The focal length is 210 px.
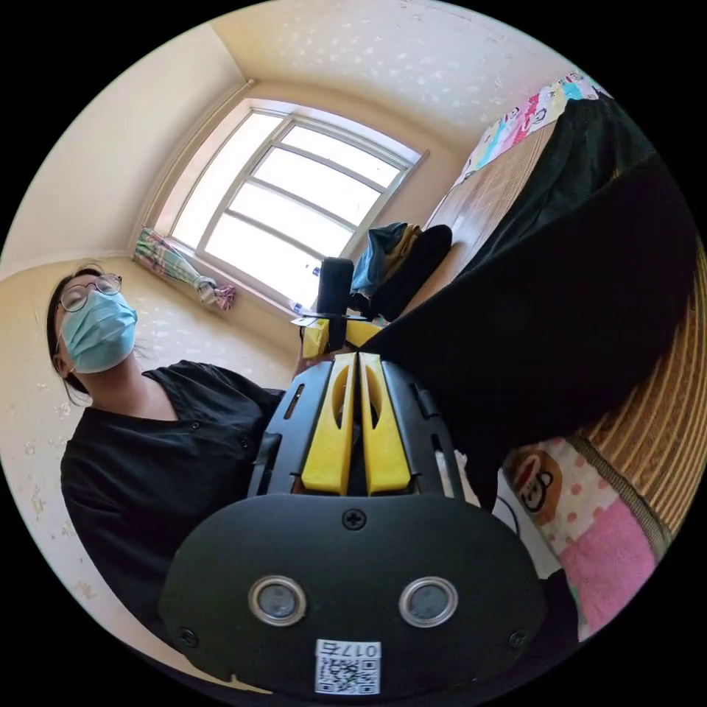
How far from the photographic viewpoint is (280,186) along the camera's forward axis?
1456mm

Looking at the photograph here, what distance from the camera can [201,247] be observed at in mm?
1557

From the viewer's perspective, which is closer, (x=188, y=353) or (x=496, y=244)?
(x=496, y=244)

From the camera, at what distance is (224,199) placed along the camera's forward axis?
1413mm

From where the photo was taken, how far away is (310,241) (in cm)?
167.7

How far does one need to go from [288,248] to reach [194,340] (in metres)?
1.138

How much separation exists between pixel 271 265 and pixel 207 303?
0.706 metres

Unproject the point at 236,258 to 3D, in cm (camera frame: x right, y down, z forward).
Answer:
(-114.3, -98.2, 166.4)

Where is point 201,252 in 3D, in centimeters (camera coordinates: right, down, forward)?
(-155.3, -108.6, 157.3)

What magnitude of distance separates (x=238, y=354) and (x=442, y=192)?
2.146m

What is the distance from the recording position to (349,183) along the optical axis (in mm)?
1499

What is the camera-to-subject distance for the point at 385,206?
1414mm

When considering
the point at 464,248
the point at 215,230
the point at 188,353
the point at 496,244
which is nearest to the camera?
the point at 496,244

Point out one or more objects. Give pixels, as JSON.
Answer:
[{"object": "pants", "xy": [560, 317]}, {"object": "pink cartoon-print quilt", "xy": [590, 531]}, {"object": "bright window", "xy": [287, 207]}]

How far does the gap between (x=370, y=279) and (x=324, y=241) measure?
1.318 m

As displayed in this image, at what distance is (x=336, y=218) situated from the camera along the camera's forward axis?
1595 mm

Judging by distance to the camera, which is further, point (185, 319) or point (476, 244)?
point (185, 319)

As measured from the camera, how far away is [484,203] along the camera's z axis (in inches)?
17.96
